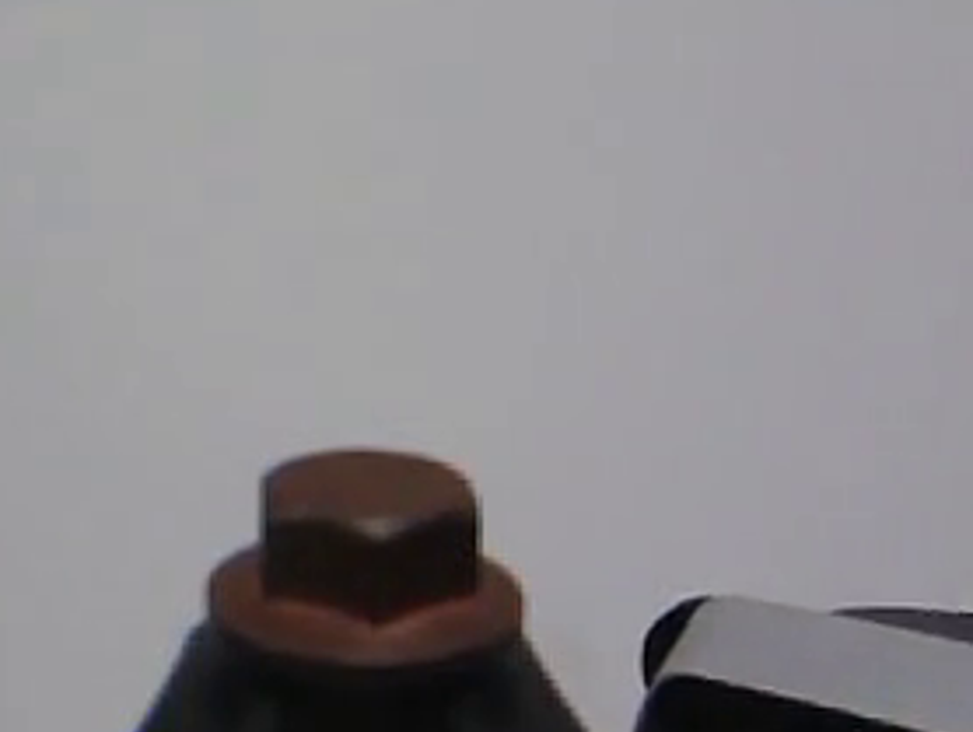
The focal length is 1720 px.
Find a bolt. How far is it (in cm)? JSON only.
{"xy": [365, 527], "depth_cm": 10.2}
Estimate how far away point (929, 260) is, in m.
0.58
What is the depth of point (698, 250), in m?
0.60
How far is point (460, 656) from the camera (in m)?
0.10
